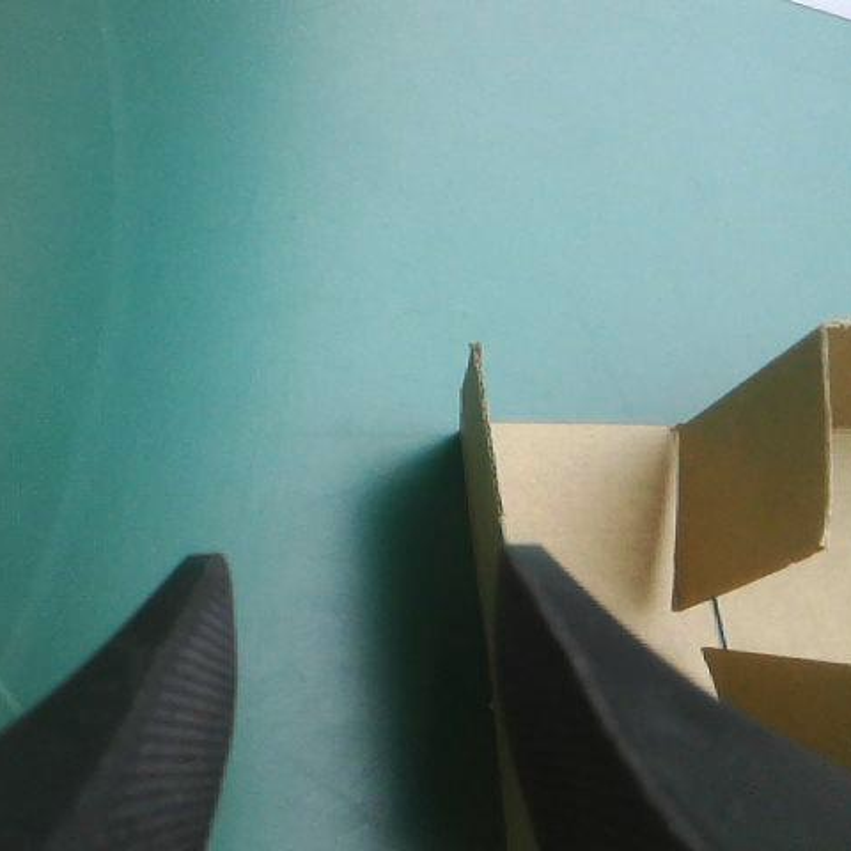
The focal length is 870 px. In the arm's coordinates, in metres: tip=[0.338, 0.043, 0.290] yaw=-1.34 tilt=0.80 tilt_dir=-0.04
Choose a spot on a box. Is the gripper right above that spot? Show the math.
Box: pixel (596, 516)
Spot straight below the gripper: (204, 706)
Error right in the image ≈ 0.162 m
Error up in the image ≈ 0.074 m
Image right, in the arm's axes = (cos(yaw), sin(yaw)) = (cos(-1.34), sin(-1.34)) = (0.229, -0.973)
Image up, in the arm's axes = (-sin(yaw), cos(yaw)) = (0.973, 0.229)
Move = error right * image right + error up * image up = 0.162 * (0.229, -0.973) + 0.074 * (0.973, 0.229) = (0.109, -0.141) m
New position = tip + move = (0.338, 0.043) + (0.109, -0.141) = (0.447, -0.098) m
Length of the move = sqrt(0.109^2 + (-0.141)^2) = 0.178 m
Lined up (within 0.02 m)? 0.178 >= 0.02, so no
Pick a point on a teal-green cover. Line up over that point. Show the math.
Teal-green cover: pixel (151, 266)
Spot straight below the gripper: (204, 706)
Error right in the image ≈ -0.031 m
Error up in the image ≈ 0.180 m
Image right, in the arm's axes = (cos(yaw), sin(yaw)) = (cos(-1.34), sin(-1.34)) = (0.229, -0.973)
Image up, in the arm's axes = (-sin(yaw), cos(yaw)) = (0.973, 0.229)
Move = error right * image right + error up * image up = -0.031 * (0.229, -0.973) + 0.180 * (0.973, 0.229) = (0.168, 0.071) m
New position = tip + move = (0.338, 0.043) + (0.168, 0.071) = (0.506, 0.114) m
Length of the move = sqrt(0.168^2 + 0.071^2) = 0.182 m
Lined up to begin with (within 0.02 m)? 0.182 >= 0.02, so no
